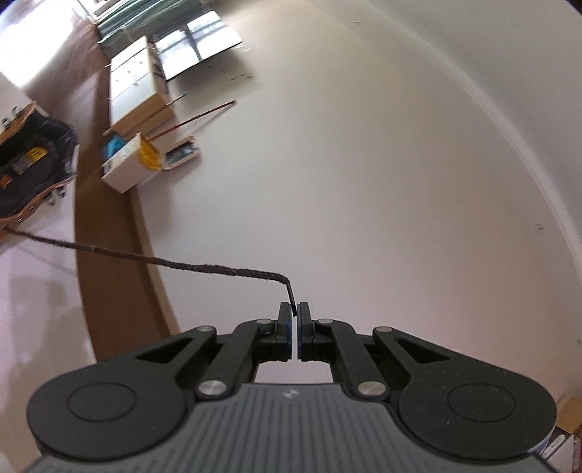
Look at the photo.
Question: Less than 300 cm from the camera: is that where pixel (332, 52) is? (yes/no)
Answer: yes

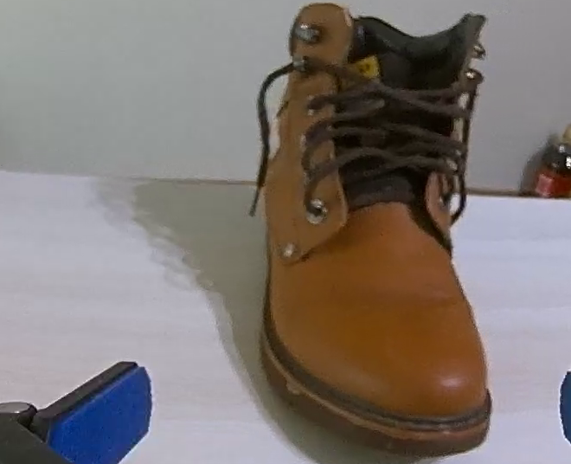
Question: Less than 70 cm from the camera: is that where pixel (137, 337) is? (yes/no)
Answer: yes

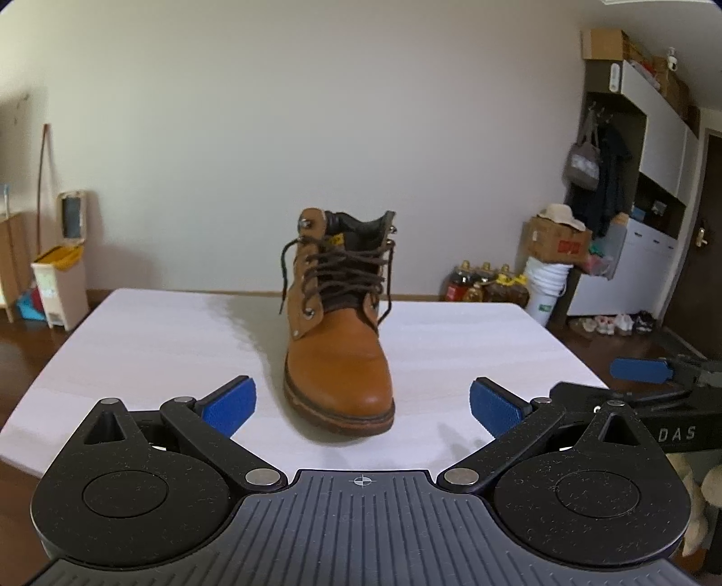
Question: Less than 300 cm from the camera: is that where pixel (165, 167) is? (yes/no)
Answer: yes

